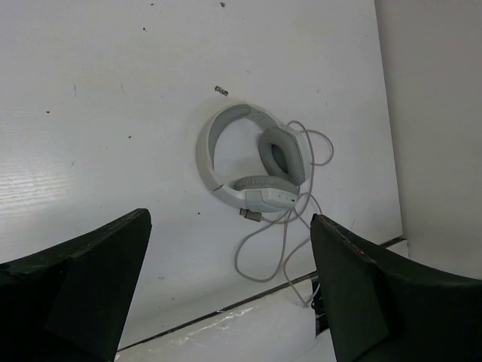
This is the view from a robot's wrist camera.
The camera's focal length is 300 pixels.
Q: Tell me the distance from the camera to the ear cup at pixel x=279, y=147. I need it in inches. A rough figure will do.
A: about 21 in
Q: Determine the left-right offset of the ear cup at pixel x=279, y=147 from the fingertips. I need it in inches. A rough figure will do.
A: right: 3 in
